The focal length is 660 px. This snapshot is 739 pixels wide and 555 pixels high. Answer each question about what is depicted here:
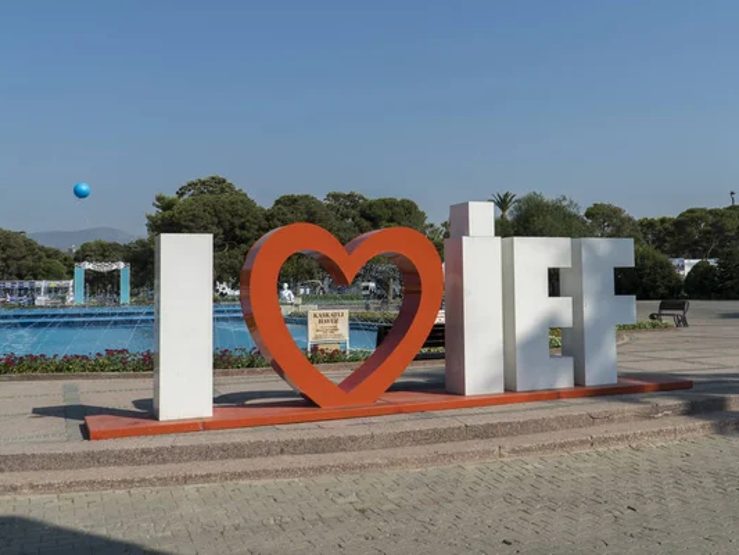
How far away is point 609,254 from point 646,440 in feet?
8.01

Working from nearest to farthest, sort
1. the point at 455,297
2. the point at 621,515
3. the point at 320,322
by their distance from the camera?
the point at 621,515, the point at 455,297, the point at 320,322

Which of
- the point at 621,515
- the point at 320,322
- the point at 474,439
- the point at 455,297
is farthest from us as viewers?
the point at 320,322

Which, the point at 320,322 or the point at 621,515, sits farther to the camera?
the point at 320,322

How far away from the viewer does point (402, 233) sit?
738 cm

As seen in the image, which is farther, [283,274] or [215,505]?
[283,274]

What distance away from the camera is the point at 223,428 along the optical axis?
6.44 metres

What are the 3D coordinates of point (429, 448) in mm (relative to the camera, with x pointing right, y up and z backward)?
(559, -1609, -6184)

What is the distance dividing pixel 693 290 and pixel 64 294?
4867cm

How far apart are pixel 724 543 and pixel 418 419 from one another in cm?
316

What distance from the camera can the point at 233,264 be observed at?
144 feet

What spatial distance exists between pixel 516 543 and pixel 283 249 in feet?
12.3

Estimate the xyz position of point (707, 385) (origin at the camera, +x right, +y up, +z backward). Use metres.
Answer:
(4.69, -1.49, -9.21)

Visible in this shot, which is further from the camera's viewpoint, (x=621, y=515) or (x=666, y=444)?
(x=666, y=444)

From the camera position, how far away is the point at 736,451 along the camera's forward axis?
6587 mm

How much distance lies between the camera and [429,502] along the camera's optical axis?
502 cm

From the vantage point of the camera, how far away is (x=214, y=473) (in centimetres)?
542

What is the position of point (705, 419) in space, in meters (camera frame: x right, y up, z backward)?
(3.81, -1.61, -7.54)

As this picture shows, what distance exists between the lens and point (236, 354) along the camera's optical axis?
12607 millimetres

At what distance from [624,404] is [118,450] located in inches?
214

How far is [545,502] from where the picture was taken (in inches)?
197

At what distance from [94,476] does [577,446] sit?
178 inches

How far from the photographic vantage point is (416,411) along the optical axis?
7.23 m
